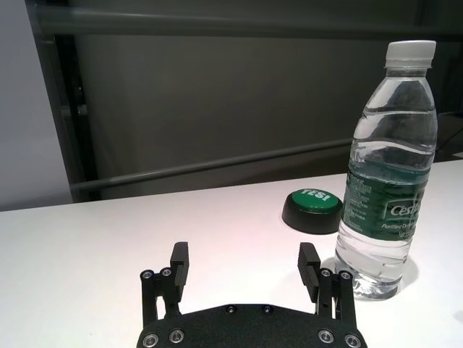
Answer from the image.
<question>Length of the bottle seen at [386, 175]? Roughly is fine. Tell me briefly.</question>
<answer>I make the bottle seen at [386, 175] about 23 centimeters.</answer>
